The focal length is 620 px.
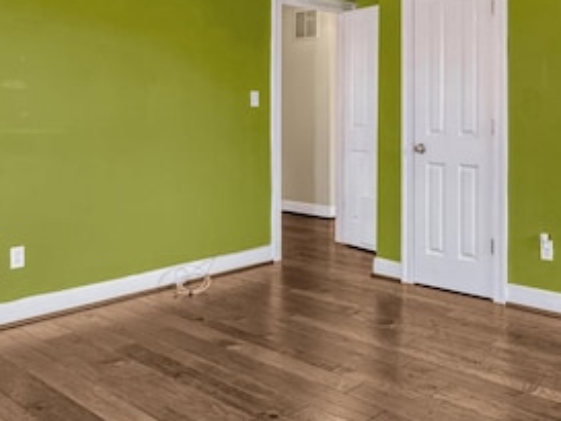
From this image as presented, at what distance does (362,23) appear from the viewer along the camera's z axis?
16.9 ft

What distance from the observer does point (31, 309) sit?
3.97m

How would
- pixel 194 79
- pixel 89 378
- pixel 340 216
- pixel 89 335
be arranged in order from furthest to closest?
1. pixel 340 216
2. pixel 194 79
3. pixel 89 335
4. pixel 89 378

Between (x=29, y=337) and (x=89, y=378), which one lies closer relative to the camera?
(x=89, y=378)

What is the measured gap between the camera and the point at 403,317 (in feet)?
12.1

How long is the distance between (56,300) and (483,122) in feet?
9.18

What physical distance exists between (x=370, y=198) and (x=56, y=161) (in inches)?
99.9

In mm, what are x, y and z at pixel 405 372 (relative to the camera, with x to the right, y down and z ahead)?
(594, 743, 2929)

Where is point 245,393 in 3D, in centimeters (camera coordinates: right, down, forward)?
(-12, 77, 284)

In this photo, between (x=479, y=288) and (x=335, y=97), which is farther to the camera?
(x=335, y=97)

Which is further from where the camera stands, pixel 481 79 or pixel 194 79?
pixel 194 79

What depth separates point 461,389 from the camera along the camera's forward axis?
8.93ft

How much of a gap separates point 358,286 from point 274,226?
3.30 ft

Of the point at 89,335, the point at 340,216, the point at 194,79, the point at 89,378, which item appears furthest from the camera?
the point at 340,216

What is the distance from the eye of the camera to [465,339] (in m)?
3.28

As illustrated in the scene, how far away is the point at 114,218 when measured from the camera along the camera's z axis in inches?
167

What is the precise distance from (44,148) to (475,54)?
2.67m

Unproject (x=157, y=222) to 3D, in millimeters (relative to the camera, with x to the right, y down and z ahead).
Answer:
(-794, 61, 4434)

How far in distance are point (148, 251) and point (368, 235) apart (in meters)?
1.94

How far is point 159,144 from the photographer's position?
14.4 ft

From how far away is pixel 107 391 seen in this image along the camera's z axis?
9.71 feet

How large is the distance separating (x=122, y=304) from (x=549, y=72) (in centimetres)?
298

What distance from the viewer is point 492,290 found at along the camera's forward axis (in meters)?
3.87
